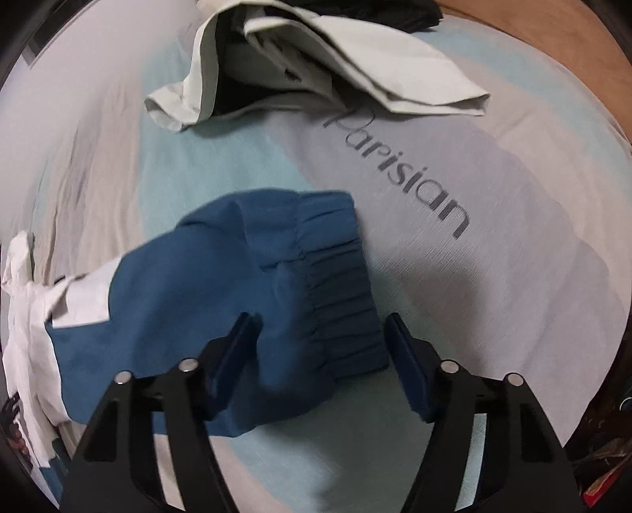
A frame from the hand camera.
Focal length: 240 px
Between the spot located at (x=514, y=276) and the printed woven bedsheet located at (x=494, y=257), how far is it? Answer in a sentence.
The printed woven bedsheet located at (x=494, y=257) and the spot located at (x=514, y=276) sit about 2.1cm from each other.

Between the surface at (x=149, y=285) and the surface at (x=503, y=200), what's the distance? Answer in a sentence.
The direct distance between the surface at (x=149, y=285) and the surface at (x=503, y=200) works out to 25.3cm.

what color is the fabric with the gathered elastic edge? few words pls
Dark blue

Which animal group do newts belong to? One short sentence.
Newts are amphibians.

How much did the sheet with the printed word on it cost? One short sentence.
I can't tell its price from the photo.

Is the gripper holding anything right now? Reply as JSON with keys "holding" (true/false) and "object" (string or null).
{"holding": false, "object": null}

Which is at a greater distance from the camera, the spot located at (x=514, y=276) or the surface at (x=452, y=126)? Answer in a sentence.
Between the spot located at (x=514, y=276) and the surface at (x=452, y=126), the more distant from the lens is the surface at (x=452, y=126).

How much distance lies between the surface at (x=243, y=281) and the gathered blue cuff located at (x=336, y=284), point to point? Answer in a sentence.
From the surface at (x=243, y=281) to the gathered blue cuff located at (x=336, y=284) it is 4.9cm.

